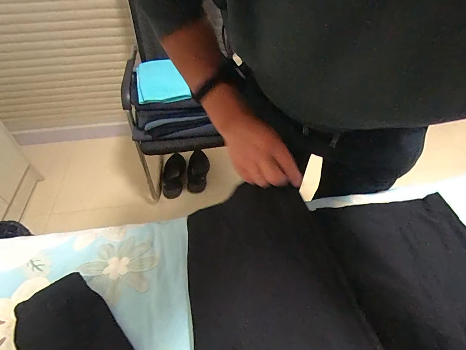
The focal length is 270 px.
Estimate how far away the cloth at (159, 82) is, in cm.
105.7
